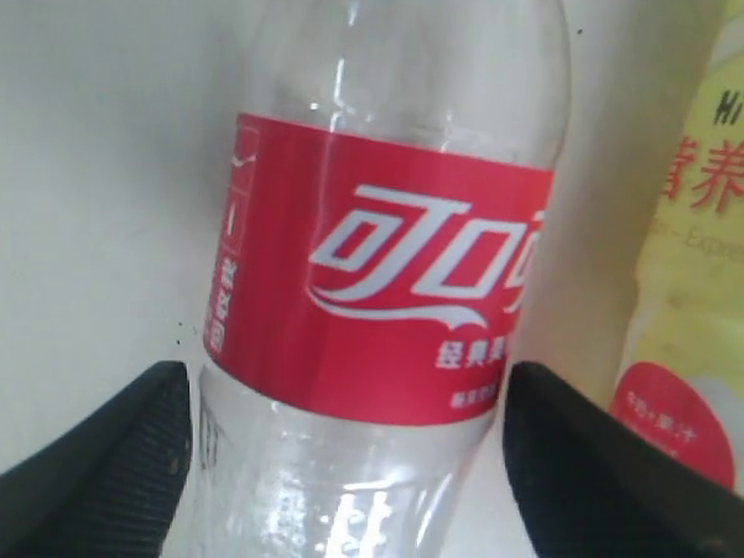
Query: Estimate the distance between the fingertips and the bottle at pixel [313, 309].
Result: I'd put it at 0.030 m.
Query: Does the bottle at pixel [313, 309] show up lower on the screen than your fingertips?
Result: No.
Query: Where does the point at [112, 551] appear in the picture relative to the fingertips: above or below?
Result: In the picture, the point at [112, 551] is below the fingertips.
